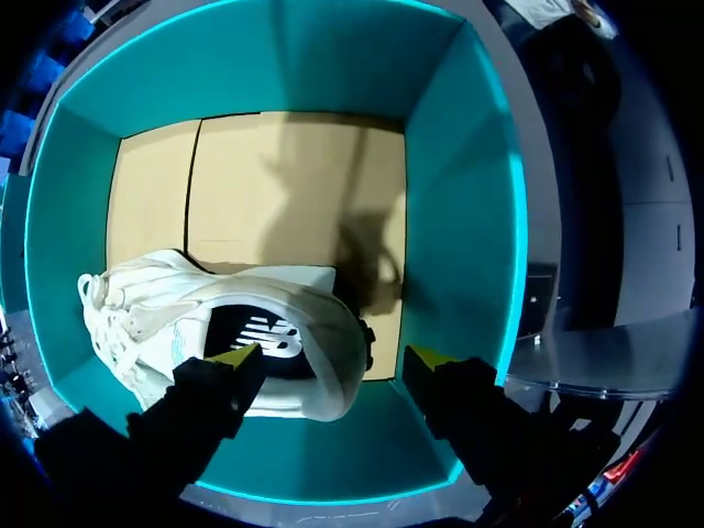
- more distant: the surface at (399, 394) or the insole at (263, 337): the surface at (399, 394)
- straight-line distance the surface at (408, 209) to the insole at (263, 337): 16.4 centimetres
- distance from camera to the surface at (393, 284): 21.2 centimetres
